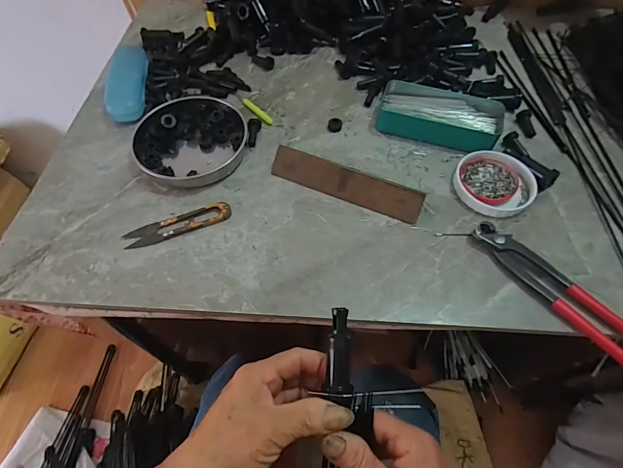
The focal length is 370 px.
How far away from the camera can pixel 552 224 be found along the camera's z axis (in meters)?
0.423

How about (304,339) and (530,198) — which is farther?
(304,339)

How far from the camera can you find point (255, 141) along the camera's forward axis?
0.486 metres

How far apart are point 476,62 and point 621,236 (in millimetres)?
328

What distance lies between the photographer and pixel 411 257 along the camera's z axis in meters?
0.395

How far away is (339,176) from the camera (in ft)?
1.405

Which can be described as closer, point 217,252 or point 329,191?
point 217,252

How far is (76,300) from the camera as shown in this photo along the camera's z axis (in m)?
0.367

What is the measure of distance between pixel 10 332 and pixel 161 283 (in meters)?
0.983

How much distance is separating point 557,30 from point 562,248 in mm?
468

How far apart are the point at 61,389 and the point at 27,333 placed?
201mm

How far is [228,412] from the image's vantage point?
25.0cm

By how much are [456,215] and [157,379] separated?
3.136 ft

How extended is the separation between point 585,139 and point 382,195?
1.023 feet

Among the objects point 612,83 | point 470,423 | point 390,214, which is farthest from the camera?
point 470,423

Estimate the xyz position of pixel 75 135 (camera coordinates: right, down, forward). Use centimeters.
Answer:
(-32.5, -13.6, 49.8)

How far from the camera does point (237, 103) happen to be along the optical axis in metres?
0.531

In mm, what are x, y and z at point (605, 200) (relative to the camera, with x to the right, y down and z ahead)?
(349, -39, 441)

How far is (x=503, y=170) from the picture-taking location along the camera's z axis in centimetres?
45.2

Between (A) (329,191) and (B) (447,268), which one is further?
(A) (329,191)

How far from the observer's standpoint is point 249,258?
0.391 m

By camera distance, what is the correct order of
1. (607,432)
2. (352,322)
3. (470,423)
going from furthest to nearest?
(470,423)
(607,432)
(352,322)

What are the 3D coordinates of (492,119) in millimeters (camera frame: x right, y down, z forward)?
(237, -151, 483)
